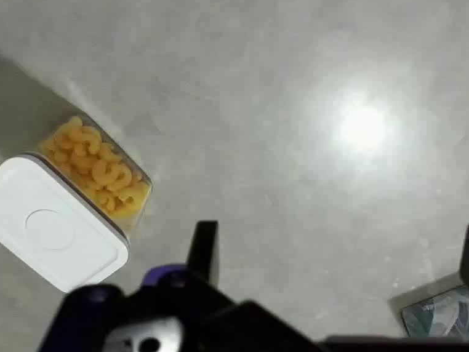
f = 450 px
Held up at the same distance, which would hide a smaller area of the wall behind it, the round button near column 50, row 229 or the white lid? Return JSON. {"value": "the round button"}
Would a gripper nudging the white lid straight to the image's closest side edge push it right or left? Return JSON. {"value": "left"}
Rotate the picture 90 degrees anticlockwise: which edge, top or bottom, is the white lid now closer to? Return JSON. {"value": "bottom"}
